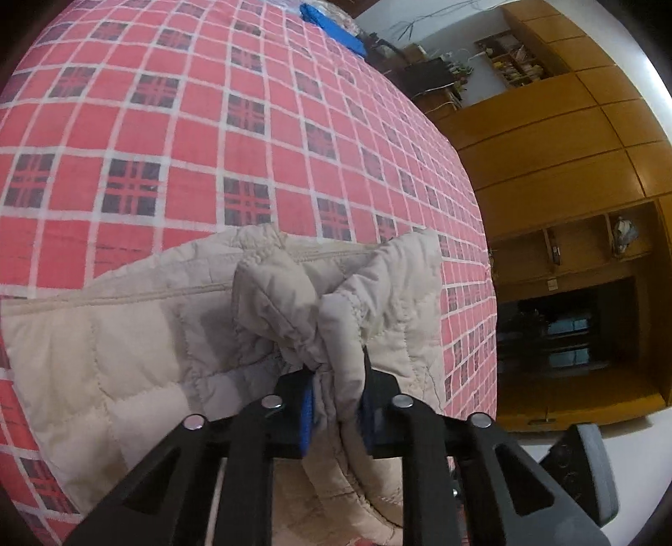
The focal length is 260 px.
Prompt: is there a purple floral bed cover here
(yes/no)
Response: no

